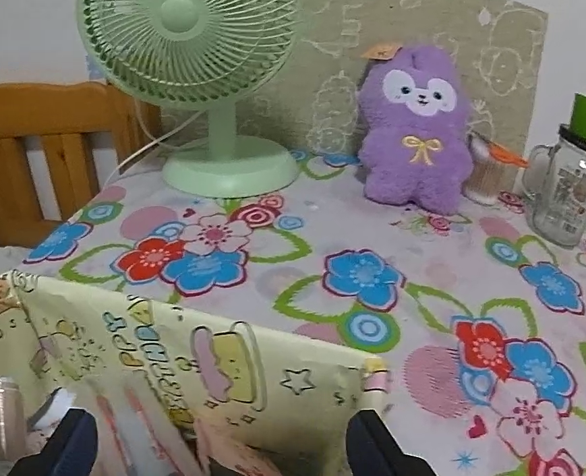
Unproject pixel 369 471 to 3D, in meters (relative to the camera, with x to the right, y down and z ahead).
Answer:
(0.020, 0.054, 0.086)

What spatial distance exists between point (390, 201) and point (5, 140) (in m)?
0.69

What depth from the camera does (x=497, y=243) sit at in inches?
17.15

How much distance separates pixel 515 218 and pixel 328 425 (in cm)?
44.5

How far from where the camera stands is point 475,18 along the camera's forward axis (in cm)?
47.2

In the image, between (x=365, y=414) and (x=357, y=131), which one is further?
(x=357, y=131)

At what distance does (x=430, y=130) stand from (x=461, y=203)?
0.373ft

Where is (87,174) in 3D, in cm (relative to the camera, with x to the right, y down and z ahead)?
(-35.4, -12.3, 66.4)

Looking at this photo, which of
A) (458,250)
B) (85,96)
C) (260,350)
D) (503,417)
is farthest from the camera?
(85,96)

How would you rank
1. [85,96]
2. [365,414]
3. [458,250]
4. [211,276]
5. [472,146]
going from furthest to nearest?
1. [85,96]
2. [472,146]
3. [458,250]
4. [211,276]
5. [365,414]

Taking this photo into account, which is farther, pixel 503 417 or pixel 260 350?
pixel 503 417

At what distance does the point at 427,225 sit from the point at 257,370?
33.9cm

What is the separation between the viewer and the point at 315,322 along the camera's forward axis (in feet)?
1.00

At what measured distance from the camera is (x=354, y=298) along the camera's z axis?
1.094 ft

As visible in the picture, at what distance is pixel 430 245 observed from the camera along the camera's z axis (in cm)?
41.4

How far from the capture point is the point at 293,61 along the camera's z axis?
0.55 m

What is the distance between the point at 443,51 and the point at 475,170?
0.17m

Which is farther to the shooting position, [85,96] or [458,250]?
[85,96]

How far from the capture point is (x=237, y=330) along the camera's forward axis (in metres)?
0.16

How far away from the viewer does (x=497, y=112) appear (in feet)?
1.75

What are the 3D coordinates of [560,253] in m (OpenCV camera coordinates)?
(0.334, 0.003, 0.439)

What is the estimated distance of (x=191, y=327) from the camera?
0.16m

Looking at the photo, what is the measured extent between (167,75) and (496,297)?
1.208 ft
